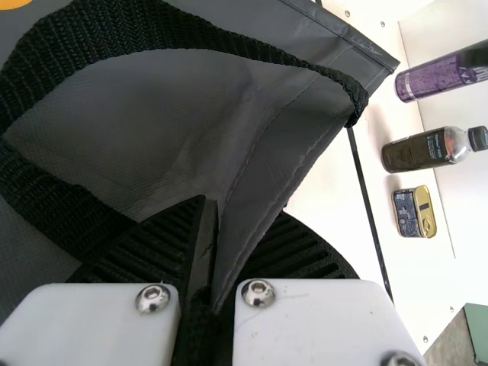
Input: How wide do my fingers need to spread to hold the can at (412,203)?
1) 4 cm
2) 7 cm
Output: 2)
